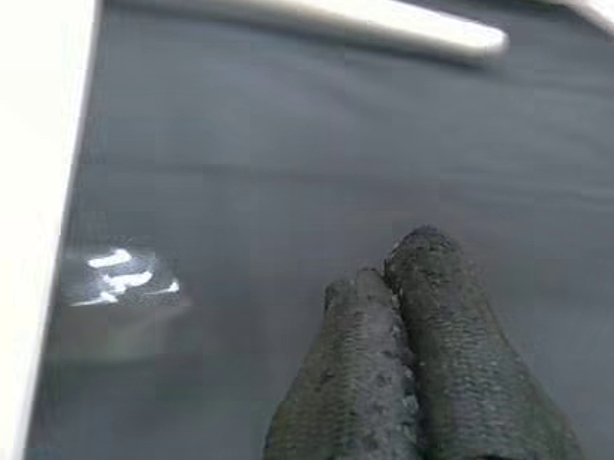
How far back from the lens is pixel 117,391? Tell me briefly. The estimated depth of pixel 117,391 from the camera is 213 mm.
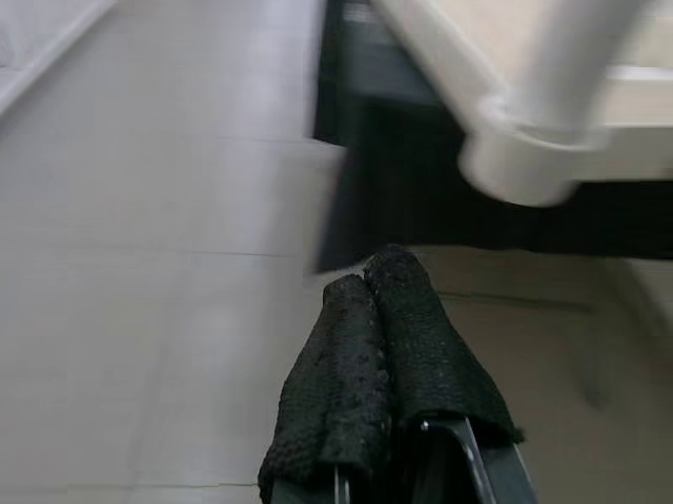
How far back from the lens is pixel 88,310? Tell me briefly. The estimated depth of pixel 88,310 from the camera is 862 mm.
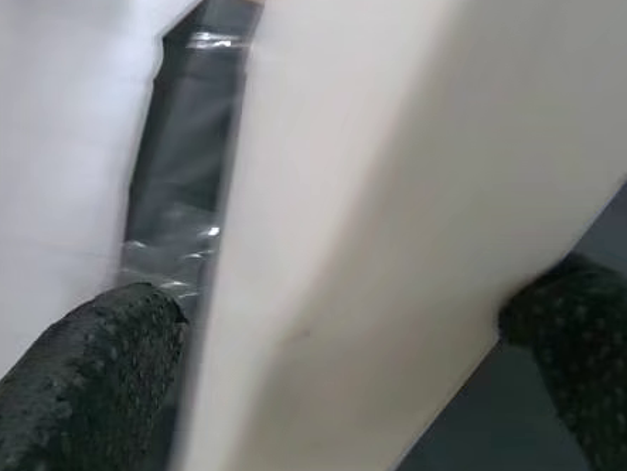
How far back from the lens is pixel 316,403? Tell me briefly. The estimated depth of pixel 316,403 from the camera is 100 mm.
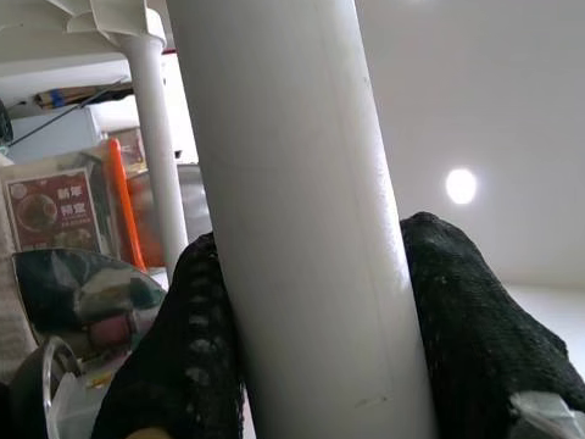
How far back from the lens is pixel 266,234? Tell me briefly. The estimated depth of pixel 266,234 from the camera is 68 mm.
